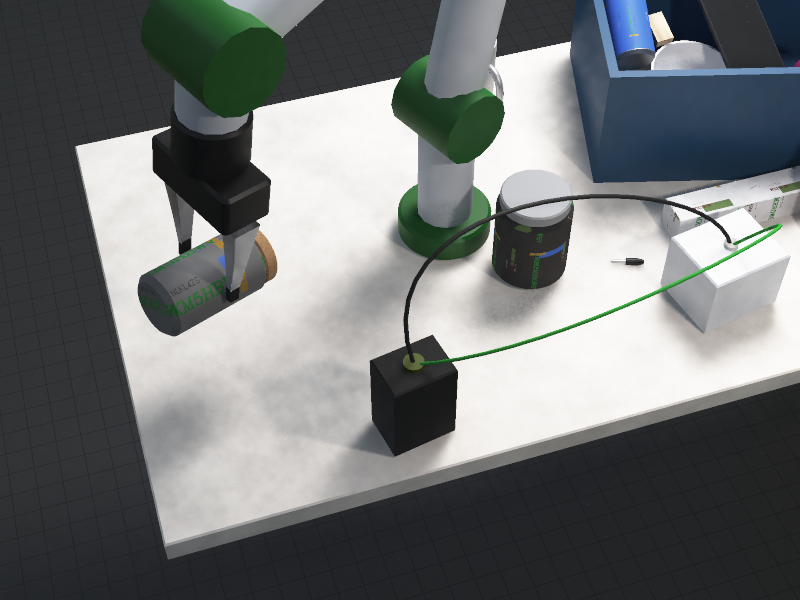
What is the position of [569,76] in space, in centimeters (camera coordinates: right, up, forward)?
(23.3, 30.8, 171.1)

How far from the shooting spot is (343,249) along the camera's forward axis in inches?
59.14

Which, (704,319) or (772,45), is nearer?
(704,319)

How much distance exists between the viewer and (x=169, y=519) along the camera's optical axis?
126.1 cm

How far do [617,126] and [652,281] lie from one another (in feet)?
0.64

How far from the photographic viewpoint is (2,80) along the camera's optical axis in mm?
2869

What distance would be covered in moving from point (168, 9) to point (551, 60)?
81.0 centimetres

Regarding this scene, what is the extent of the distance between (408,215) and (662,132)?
1.071 feet

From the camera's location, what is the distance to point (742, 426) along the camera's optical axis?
2232mm

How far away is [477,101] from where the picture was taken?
1325mm

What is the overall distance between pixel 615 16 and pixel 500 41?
4.731ft

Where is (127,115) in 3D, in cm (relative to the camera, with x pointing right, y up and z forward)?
(-61.1, 41.4, 278.7)

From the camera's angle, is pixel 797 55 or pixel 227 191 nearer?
pixel 227 191

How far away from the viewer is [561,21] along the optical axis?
3002 millimetres

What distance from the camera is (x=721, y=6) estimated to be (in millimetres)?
1584

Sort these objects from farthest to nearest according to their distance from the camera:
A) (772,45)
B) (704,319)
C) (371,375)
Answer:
1. (772,45)
2. (704,319)
3. (371,375)

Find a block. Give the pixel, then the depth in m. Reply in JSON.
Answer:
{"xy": [660, 29], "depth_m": 1.602}

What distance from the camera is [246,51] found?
102.5 centimetres
